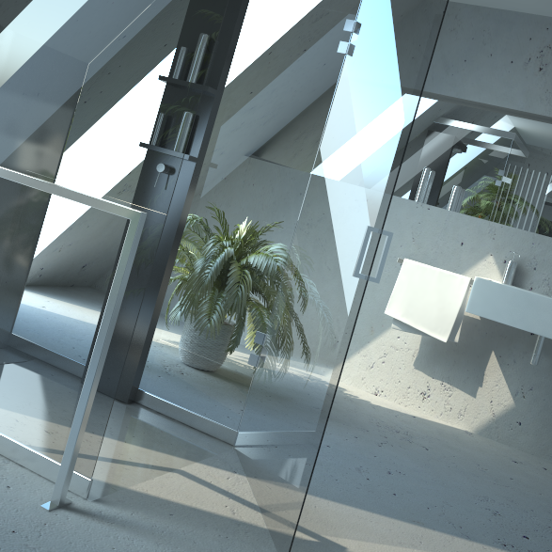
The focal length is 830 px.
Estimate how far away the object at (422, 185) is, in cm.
524.7
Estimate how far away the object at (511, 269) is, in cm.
487.2
